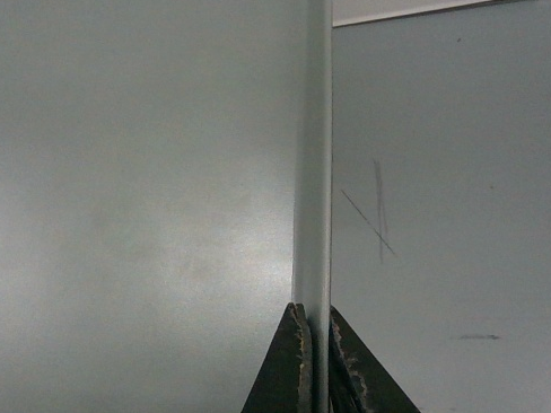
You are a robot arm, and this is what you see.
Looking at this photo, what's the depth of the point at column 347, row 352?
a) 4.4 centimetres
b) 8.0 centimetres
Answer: b) 8.0 centimetres
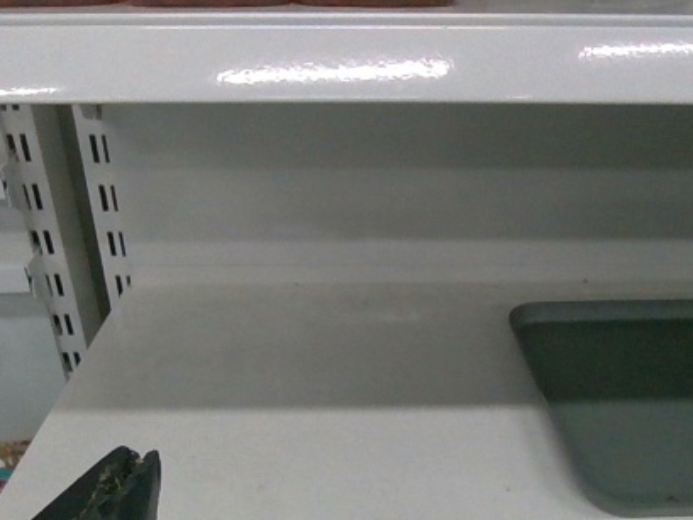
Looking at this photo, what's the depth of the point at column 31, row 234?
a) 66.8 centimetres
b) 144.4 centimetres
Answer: a) 66.8 centimetres
